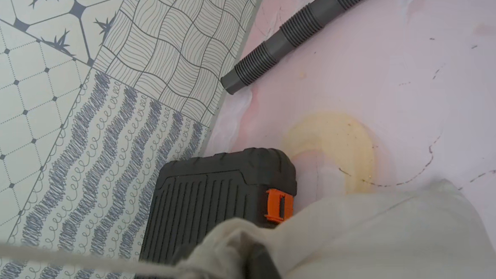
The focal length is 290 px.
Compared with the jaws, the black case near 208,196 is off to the left.
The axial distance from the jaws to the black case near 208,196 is 25.6 centimetres.
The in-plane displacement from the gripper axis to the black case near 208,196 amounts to 2.0 centimetres to the left and 22.3 centimetres down.
